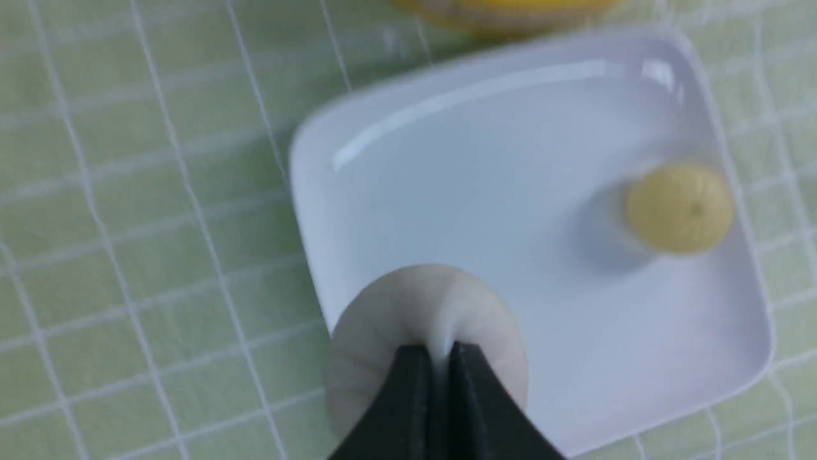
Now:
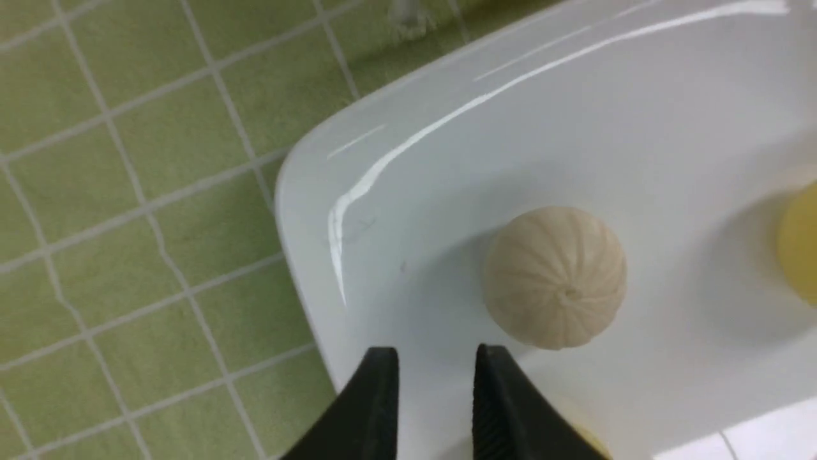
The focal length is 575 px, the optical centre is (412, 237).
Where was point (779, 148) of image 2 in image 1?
[631, 160]
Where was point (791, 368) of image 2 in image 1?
[629, 313]
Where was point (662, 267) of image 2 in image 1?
[550, 236]
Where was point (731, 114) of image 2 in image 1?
[602, 134]
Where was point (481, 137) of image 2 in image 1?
[434, 132]
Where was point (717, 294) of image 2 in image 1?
[584, 257]
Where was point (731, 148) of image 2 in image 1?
[600, 157]
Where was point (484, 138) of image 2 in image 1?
[436, 133]
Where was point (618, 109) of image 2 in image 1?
[528, 123]
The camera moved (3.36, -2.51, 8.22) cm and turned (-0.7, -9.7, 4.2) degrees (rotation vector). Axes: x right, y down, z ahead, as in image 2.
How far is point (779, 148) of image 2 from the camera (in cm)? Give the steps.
Same point in image 1: (631, 160)
Lens distortion: small
Corrected for the turn = (631, 160) rotated by (0.7, 9.7, -4.2) degrees = (745, 125)
Parallax in x = 745 - 779 = -34 px
Pixels from centre = 745 - 412 = 333 px
Depth = (focal length · move right - pixels from centre · move ahead) / parallax = (575 · 3.36 - 333 · 8.22) / (-34) = (1932 - 2737.26) / (-34) = -805.26 / (-34) = 23.7 cm
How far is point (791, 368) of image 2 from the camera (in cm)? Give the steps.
Same point in image 1: (629, 313)
Lens distortion: small
Corrected for the turn = (629, 313) rotated by (0.7, 9.7, -4.2) degrees = (754, 291)
Parallax in y = 291 - 368 = -77 px
Pixels from centre = 291 - 237 = 54 px
Depth = (focal length · move down - pixels from centre · move ahead) / parallax = (575 · (-2.51) - 54 · 8.22) / (-77) = (-1443.25 - 443.88) / (-77) = -1887.13 / (-77) = 24.5 cm
